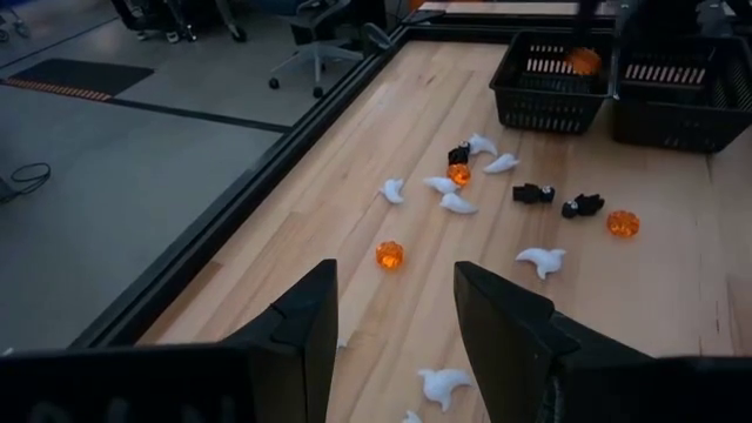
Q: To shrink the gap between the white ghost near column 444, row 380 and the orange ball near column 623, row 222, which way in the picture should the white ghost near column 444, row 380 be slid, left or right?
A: right
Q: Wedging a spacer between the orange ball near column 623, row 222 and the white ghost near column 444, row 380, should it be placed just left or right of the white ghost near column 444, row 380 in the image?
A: right
